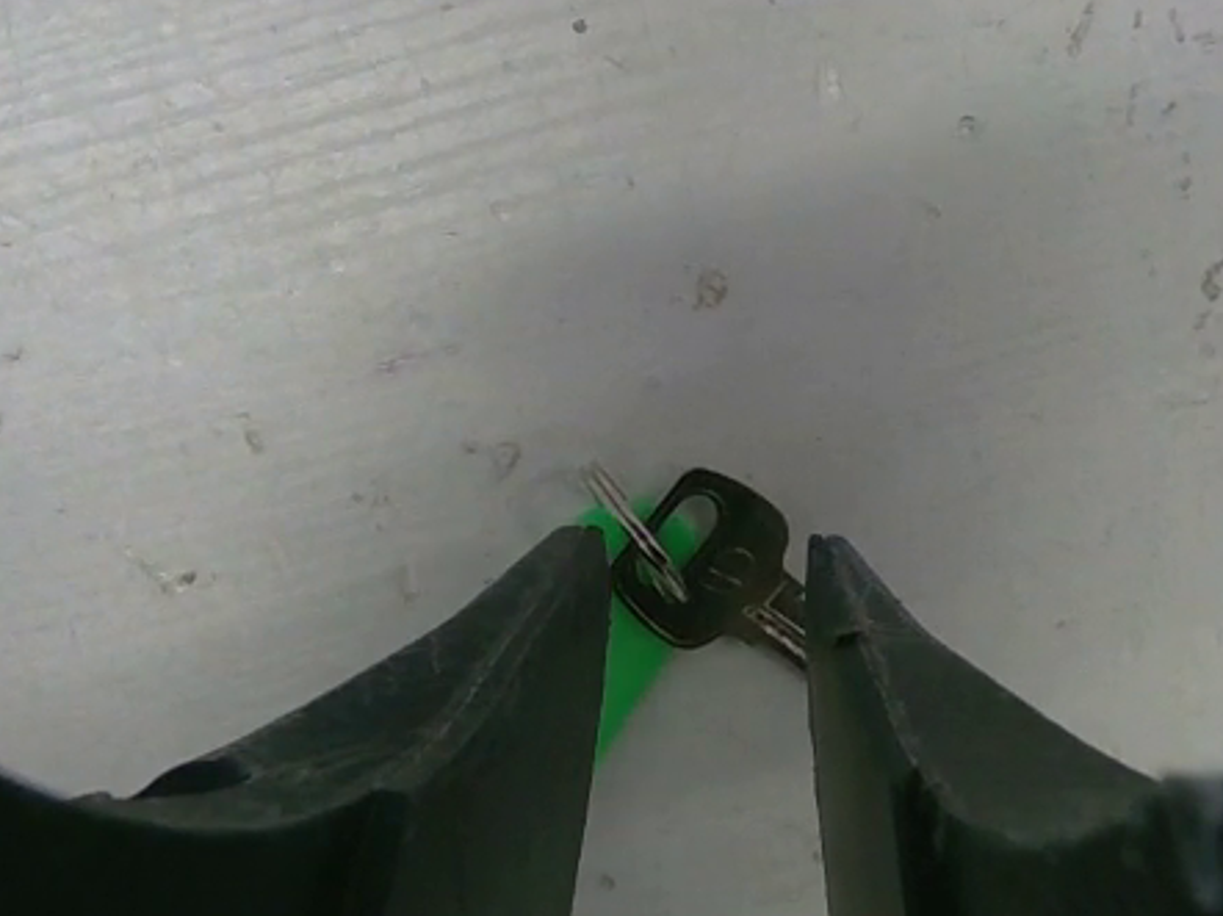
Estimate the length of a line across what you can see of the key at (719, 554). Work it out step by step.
Real size ≈ 2.4 cm
Edges: (704, 644), (732, 480)
Size in pixels = √((732 − 704)² + (644 − 480)²) = 166 px
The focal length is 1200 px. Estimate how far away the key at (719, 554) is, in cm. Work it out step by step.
Depth = focal length × real size / size in pixels = 1200 × 2.4 / 166 = 17.3 cm
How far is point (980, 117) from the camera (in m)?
0.170
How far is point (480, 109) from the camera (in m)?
0.158
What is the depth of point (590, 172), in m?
0.162
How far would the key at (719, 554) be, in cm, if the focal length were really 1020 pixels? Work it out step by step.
Depth = focal length × real size / size in pixels = 1020 × 2.4 / 166 = 14.7 cm
